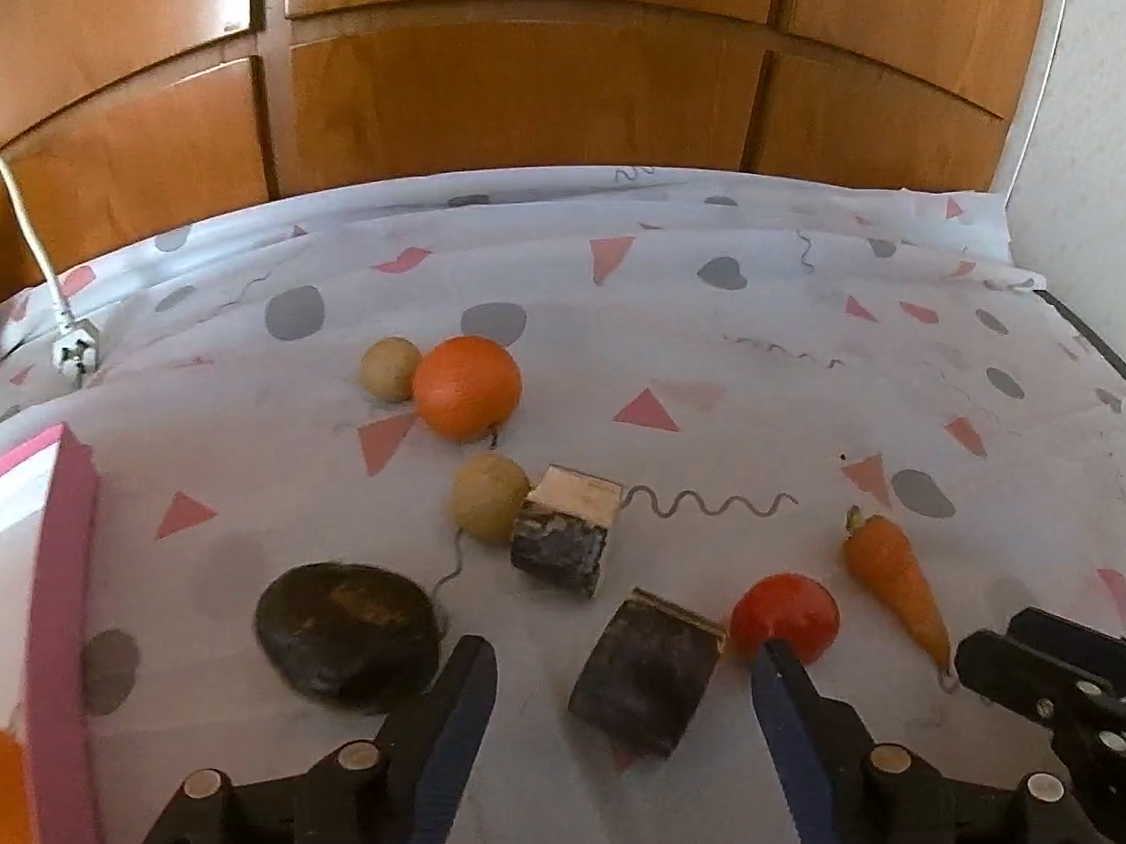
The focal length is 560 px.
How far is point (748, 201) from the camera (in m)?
0.40
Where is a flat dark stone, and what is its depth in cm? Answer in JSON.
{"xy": [346, 638], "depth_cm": 11.1}
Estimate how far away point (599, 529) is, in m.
0.14
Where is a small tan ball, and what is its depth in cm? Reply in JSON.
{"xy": [389, 367], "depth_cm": 20.0}
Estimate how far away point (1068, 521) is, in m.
0.21
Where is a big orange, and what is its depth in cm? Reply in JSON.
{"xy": [466, 387], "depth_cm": 17.8}
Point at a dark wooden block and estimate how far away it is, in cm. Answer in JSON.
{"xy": [645, 675], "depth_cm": 11.4}
